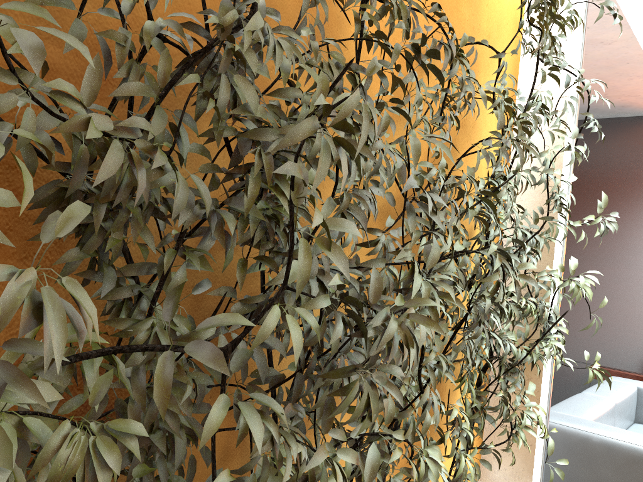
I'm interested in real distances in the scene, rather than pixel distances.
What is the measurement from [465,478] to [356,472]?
2.53 feet

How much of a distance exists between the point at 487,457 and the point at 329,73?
221cm

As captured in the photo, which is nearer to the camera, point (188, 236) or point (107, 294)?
point (107, 294)

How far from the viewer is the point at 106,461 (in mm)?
658

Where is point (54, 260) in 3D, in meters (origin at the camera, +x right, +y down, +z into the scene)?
(-0.50, 0.04, 1.04)

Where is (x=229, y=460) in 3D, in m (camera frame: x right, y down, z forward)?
(-0.24, 0.56, 1.42)

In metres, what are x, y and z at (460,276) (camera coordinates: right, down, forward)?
(0.35, 0.09, 1.39)

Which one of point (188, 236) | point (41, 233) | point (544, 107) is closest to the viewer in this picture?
point (41, 233)

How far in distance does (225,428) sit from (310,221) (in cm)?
44

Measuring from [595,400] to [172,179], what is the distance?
3459 millimetres

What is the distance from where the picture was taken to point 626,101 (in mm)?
4860

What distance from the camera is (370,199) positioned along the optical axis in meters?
1.12

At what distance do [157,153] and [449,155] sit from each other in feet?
1.71

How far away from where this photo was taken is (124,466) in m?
1.00

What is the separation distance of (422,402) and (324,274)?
510 millimetres

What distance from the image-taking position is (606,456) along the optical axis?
9.09 ft

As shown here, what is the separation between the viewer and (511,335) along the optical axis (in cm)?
213

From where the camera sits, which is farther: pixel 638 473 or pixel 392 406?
pixel 638 473

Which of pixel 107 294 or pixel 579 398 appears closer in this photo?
pixel 107 294

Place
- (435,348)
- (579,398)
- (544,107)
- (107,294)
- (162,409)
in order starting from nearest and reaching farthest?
1. (162,409)
2. (107,294)
3. (435,348)
4. (544,107)
5. (579,398)

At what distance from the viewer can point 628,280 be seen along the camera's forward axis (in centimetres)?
520

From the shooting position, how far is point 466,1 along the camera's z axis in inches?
88.9

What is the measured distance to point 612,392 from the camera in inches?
151
